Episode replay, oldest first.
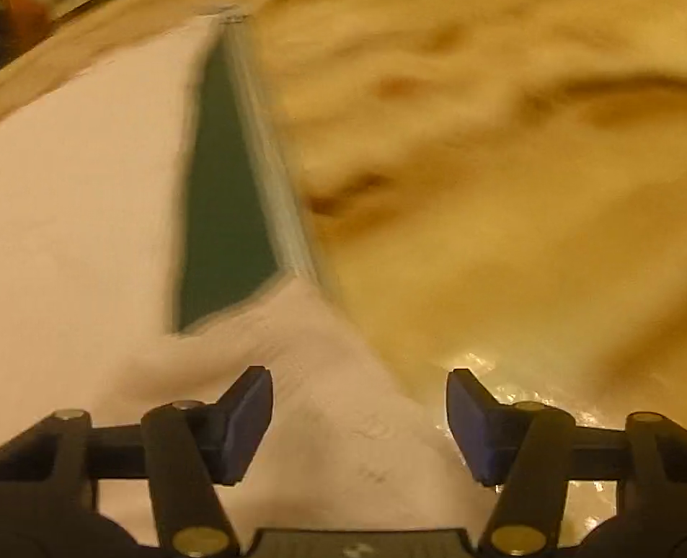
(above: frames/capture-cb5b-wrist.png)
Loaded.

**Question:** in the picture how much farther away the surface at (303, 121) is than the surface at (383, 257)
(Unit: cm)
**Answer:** 5.7

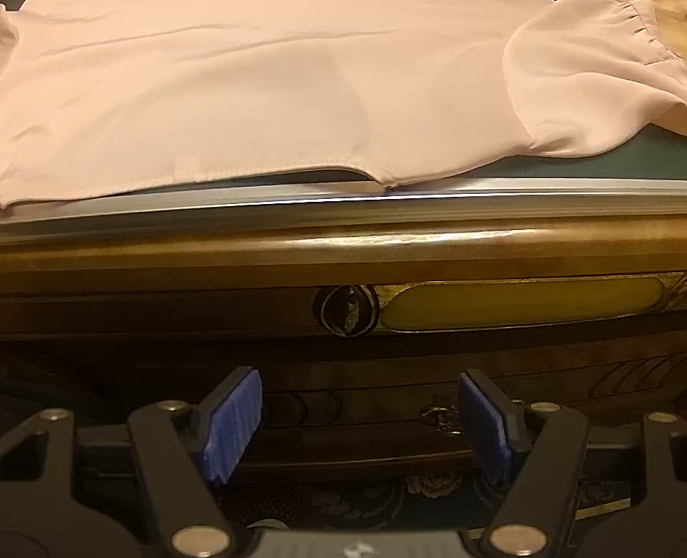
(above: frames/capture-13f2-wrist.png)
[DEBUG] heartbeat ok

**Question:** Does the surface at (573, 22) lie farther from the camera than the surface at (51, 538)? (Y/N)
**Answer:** Y

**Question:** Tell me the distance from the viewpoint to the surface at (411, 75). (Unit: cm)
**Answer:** 30.9

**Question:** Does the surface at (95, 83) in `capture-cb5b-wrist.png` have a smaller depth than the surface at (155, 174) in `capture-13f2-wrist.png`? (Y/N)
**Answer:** N

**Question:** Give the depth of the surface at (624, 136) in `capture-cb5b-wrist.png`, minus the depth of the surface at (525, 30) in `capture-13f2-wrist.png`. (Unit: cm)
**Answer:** -11.1

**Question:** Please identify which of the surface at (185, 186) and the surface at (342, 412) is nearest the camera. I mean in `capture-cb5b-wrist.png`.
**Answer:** surface at (342, 412)

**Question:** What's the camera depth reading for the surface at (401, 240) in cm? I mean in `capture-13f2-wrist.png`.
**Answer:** 26.4

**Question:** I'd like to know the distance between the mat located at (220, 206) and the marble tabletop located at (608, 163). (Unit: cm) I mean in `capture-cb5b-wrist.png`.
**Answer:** 19.0

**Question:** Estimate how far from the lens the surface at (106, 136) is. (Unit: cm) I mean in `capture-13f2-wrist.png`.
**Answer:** 27.7

